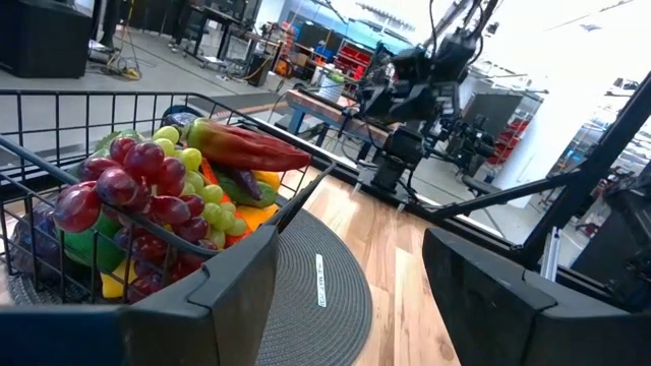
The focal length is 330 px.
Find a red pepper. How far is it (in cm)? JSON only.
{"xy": [249, 147], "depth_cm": 33.9}
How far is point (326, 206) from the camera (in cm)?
59.1
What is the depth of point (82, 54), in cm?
273.0
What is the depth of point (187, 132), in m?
0.318
